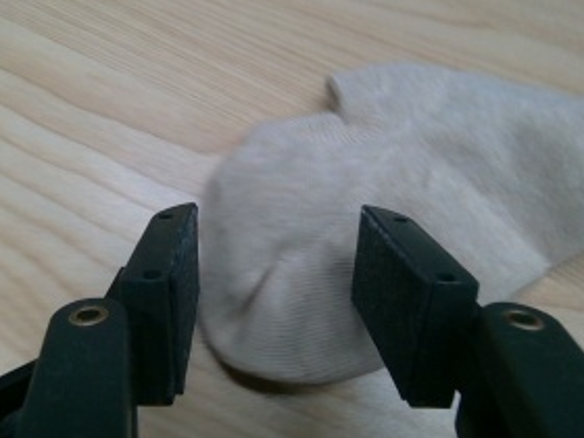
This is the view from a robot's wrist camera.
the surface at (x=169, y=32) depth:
15.5 centimetres.
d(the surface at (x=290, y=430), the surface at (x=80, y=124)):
10.3 centimetres.
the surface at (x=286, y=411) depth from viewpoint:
10.1 centimetres.
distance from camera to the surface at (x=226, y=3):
16.6 centimetres.
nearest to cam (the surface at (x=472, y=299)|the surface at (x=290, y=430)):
The surface at (x=472, y=299).
